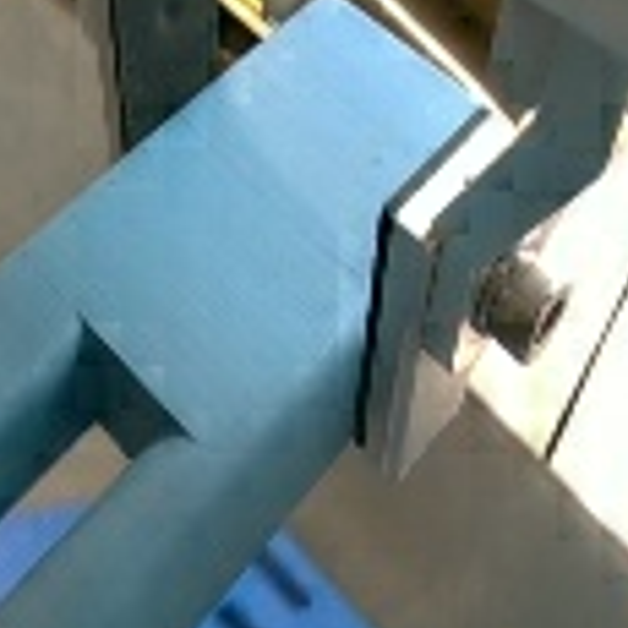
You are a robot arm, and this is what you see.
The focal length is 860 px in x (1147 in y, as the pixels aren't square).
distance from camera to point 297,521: 57 cm
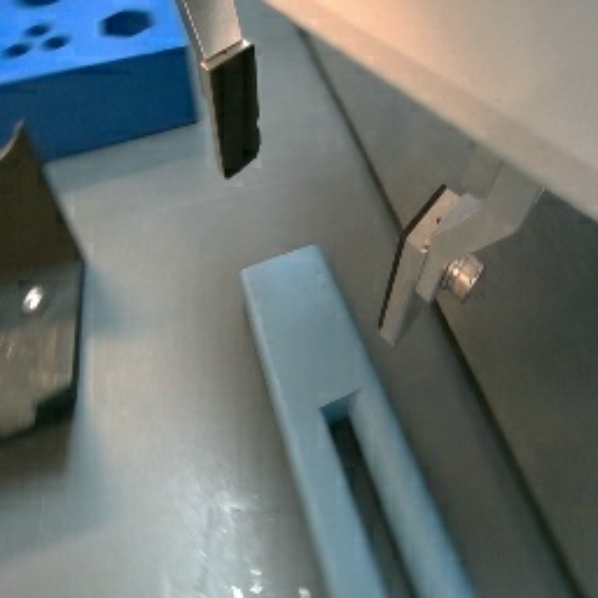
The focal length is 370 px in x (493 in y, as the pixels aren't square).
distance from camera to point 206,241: 25 cm
